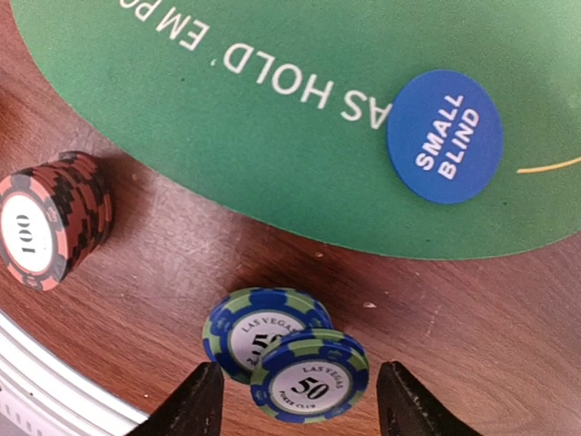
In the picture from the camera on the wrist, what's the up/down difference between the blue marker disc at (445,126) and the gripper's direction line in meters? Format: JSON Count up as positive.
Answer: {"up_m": 0.077}
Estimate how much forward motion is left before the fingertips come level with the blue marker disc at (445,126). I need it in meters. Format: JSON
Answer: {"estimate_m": 0.038}
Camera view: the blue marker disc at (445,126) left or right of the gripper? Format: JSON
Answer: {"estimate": "right"}
